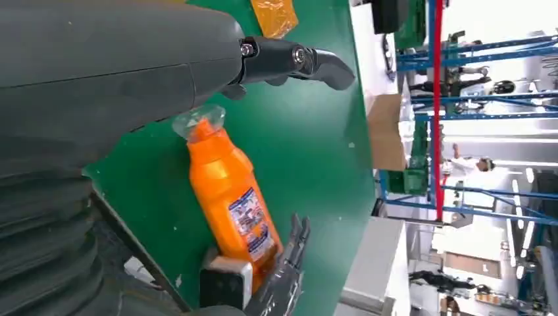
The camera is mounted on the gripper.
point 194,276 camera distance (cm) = 34
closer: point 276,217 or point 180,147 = point 180,147
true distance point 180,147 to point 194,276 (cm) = 16
